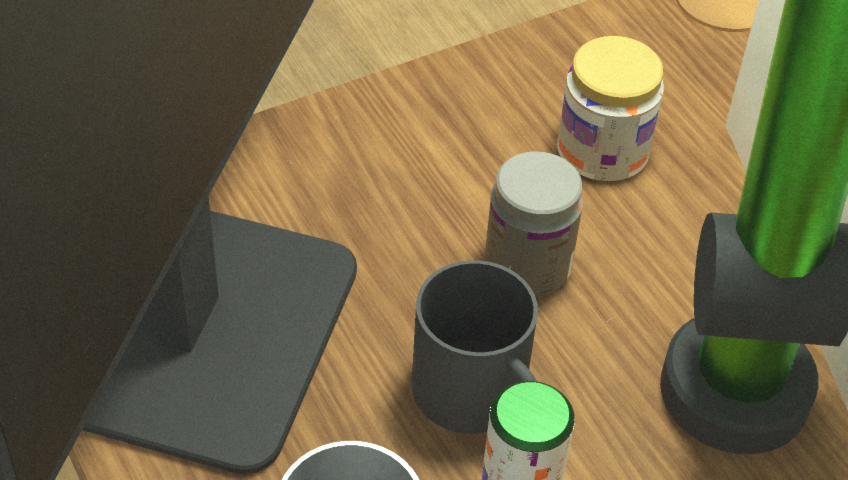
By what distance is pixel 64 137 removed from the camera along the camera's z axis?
0.77m

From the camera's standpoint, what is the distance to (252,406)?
3.559 ft

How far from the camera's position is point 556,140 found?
4.226 ft

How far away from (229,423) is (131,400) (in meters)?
0.07

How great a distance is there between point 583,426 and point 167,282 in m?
0.32

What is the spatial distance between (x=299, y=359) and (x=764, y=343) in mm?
335

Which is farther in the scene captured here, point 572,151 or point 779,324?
point 572,151

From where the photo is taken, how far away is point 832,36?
87.1 cm

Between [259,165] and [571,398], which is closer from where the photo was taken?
[571,398]

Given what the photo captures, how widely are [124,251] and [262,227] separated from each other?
0.995ft

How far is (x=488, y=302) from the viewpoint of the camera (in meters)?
1.10

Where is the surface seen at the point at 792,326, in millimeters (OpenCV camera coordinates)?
(241, 57, 990)

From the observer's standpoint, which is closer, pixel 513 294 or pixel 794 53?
pixel 794 53

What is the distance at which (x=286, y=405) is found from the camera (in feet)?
3.56

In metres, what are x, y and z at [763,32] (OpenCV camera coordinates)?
(0.270, -0.165, 1.200)

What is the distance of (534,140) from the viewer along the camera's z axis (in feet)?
4.22

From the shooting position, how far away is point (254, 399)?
1.09 metres
